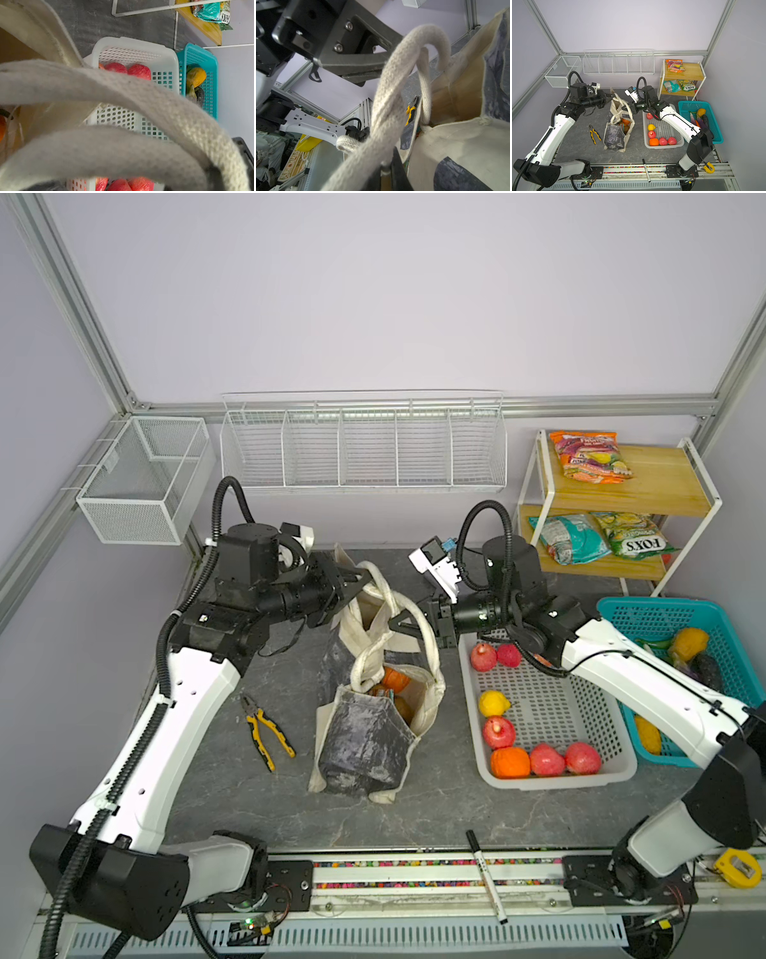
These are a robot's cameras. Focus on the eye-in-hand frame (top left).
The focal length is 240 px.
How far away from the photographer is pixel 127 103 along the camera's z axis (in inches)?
2.95

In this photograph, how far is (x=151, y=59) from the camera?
55.3 cm

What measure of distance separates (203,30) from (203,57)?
193 mm

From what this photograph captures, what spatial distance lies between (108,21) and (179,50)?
305 mm

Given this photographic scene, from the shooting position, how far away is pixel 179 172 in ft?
0.235

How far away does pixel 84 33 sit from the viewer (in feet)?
1.615

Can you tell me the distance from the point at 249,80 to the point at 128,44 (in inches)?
19.89

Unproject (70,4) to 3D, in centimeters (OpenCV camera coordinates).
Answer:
(-10.4, -16.1, 46.5)

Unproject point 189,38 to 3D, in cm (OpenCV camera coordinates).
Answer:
(22.8, -19.3, 83.0)

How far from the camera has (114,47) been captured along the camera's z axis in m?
0.421

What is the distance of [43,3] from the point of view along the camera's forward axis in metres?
0.151

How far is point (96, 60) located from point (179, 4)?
19.6cm

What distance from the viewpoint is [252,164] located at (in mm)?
186

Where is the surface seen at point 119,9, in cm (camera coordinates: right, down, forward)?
(-1.7, -19.2, 56.1)

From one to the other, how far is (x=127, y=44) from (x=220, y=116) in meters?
0.525

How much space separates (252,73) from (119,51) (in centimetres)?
51.0

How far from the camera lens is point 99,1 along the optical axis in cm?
51.3

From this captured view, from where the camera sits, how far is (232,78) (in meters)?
0.771
